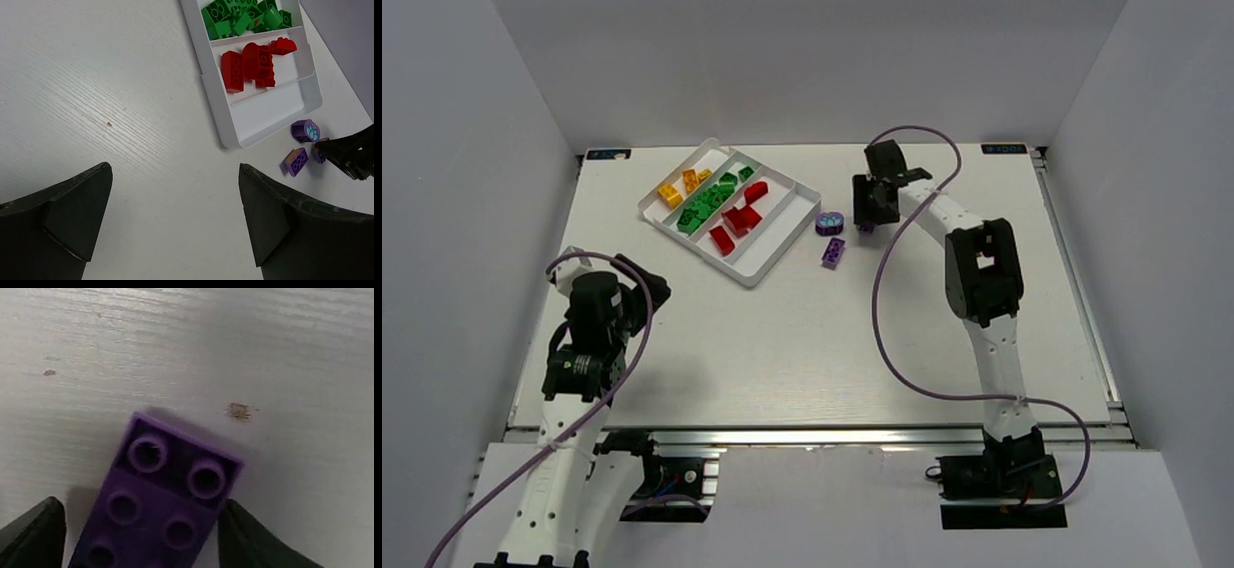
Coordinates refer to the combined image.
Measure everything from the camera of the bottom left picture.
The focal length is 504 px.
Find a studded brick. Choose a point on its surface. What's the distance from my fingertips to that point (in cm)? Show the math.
Where the fingertips would meet: pixel (140, 511), depth: about 14.9 cm
Studded brick: pixel (151, 531), depth: about 13.5 cm
Forward = object depth - fingertip depth = 13.5 - 14.9 = -1.4 cm
Right of the fingertips: about 0.4 cm
Down from the fingertips: about 0.4 cm
Straight-line distance = sqrt(forward^2 + right^2 + down^2) = sqrt((-1.4)^2 + 0.4^2 + 0.4^2) = 1.5 cm
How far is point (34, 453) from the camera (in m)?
0.153
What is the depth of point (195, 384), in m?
0.142
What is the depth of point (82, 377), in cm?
14.5
